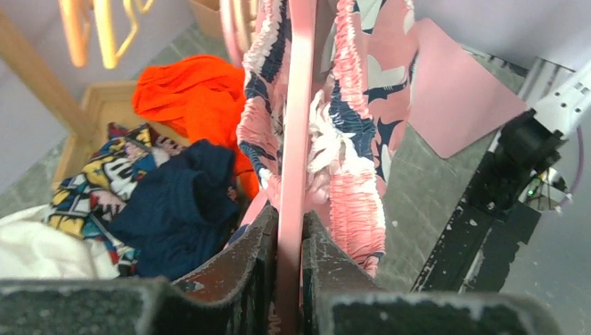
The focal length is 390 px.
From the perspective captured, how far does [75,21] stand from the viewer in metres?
0.314

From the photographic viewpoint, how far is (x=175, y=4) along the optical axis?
852 mm

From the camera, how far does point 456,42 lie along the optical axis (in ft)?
2.854

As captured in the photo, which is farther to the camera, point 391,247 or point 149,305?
point 391,247

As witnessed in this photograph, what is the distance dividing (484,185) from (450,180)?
5.6cm

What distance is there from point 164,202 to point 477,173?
52.3 centimetres

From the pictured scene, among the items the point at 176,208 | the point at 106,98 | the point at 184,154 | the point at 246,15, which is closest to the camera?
the point at 246,15

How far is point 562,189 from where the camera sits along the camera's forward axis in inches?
24.97

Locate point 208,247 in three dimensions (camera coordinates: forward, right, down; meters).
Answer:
(0.546, -0.122, 0.113)

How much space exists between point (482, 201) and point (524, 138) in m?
0.136

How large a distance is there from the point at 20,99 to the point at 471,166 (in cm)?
80.4

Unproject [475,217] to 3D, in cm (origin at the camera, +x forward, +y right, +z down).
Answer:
(63.2, 30.2, 8.4)

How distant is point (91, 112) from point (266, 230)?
76.2 cm

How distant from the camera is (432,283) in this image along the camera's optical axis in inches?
23.25

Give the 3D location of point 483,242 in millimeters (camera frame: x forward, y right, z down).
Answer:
(610, 305, 121)

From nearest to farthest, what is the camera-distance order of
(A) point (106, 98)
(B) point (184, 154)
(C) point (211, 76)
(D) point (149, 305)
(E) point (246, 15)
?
(D) point (149, 305) → (E) point (246, 15) → (B) point (184, 154) → (C) point (211, 76) → (A) point (106, 98)

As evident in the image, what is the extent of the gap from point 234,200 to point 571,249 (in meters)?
0.550

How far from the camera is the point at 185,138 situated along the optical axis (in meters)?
0.744

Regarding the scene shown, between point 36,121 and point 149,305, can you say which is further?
point 36,121

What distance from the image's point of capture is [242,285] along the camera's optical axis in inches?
2.92

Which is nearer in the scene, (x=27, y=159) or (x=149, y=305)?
(x=149, y=305)

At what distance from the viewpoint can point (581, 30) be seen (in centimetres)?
69.6

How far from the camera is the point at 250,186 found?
62.9 cm
